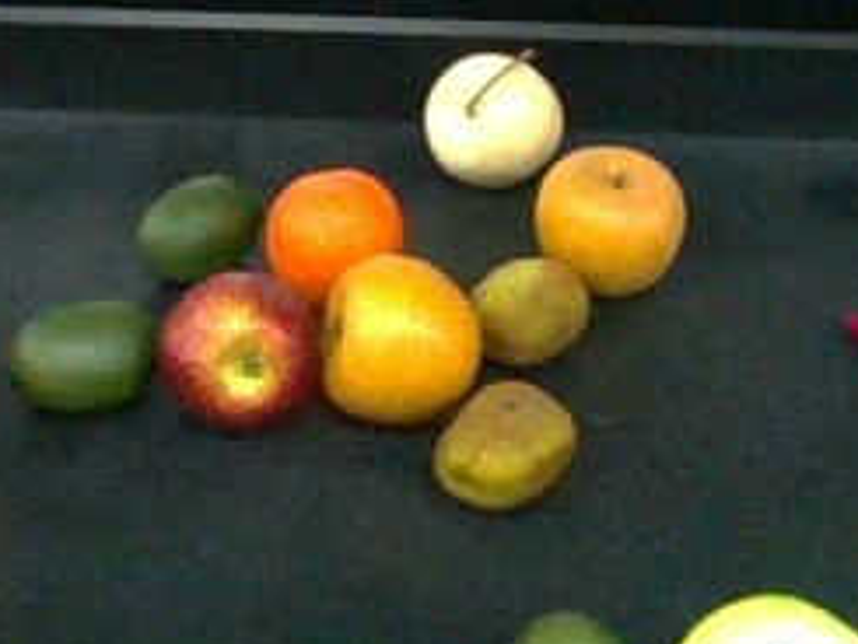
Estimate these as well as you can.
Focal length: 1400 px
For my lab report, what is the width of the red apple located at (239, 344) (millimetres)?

79 millimetres

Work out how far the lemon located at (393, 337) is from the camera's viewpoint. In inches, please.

27.3 inches

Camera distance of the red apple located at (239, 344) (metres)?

0.690 metres

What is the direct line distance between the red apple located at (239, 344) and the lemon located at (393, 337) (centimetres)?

7.6 centimetres

